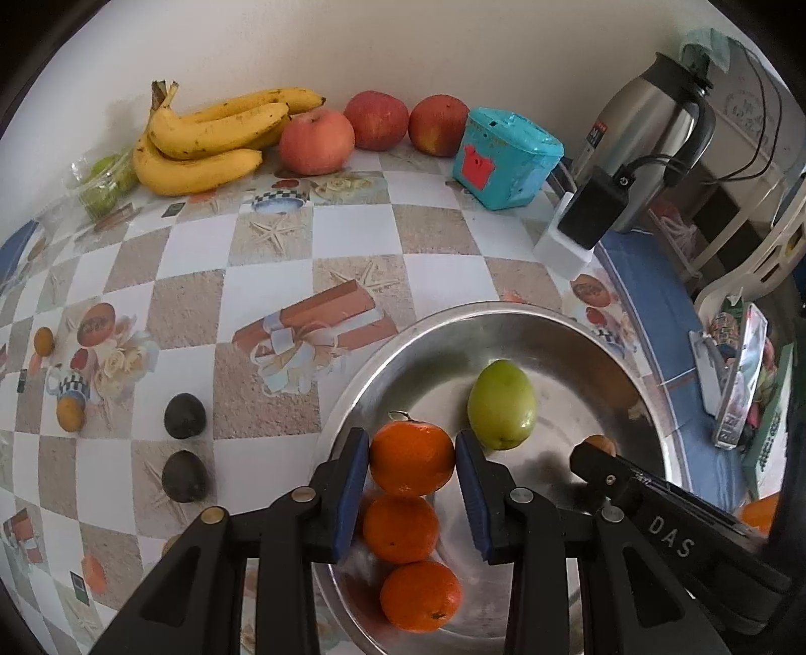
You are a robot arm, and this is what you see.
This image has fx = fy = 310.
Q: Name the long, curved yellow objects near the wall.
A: They are bananas.
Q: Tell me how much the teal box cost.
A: I can't tell its price from a photo.
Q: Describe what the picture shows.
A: A black gripper holds an orange fruit over a metal bowl on a checked tablecloth, with bananas, other fruit, a teal box and a steel jug behind it.
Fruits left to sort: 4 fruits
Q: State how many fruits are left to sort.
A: There are 4 fruits left to sort.
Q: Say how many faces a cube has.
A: A cube has six faces.
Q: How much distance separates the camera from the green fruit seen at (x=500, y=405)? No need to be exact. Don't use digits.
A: Fifteen centimetres
